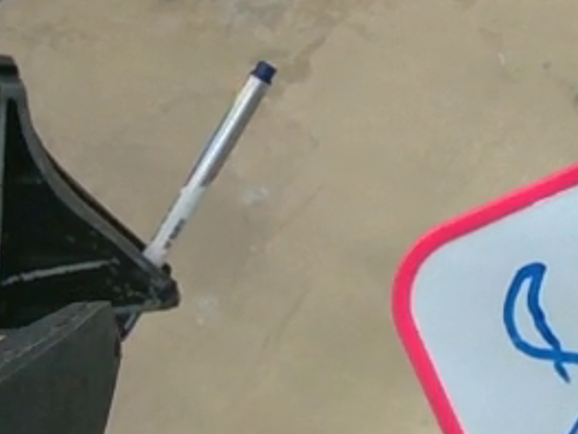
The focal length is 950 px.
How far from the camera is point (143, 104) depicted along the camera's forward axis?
629mm

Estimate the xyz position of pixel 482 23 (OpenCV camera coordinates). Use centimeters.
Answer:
(11.1, -11.1, 53.0)

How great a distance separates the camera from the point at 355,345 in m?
0.483

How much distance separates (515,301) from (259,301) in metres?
0.255

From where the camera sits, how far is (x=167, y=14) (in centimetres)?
65.6

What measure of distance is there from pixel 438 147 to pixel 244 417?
17.3cm

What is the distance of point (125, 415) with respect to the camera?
531 millimetres

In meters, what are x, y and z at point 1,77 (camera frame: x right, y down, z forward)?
(-0.105, -0.052, 0.362)

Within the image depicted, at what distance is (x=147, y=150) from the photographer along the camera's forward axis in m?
0.609

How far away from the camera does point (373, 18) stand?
56.9 centimetres

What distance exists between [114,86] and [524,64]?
283 millimetres

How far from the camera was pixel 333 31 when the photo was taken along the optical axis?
1.900 feet

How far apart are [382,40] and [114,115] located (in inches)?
7.43

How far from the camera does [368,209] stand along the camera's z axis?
51.3 cm

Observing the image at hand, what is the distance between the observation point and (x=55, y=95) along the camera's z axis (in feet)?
2.203

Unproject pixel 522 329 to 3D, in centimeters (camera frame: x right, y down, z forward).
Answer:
(7.0, 3.4, 28.2)

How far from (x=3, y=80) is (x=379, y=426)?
233 mm
